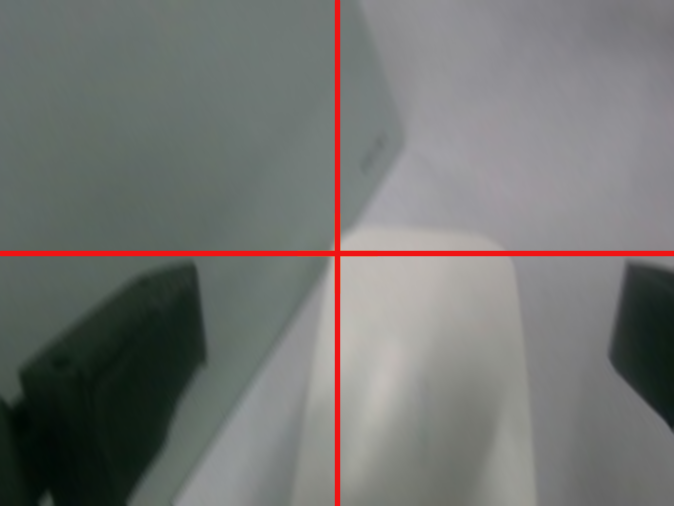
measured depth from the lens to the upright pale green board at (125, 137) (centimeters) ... 10.9
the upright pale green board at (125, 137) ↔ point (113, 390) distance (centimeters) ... 6.8
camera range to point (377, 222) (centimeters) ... 19.2
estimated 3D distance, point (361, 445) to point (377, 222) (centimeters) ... 9.7
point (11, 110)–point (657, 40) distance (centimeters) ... 29.8
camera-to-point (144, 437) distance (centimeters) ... 6.9
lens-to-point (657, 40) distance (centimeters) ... 24.2
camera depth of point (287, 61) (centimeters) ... 14.5
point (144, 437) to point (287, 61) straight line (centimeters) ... 11.7
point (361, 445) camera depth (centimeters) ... 11.9
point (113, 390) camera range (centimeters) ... 6.3
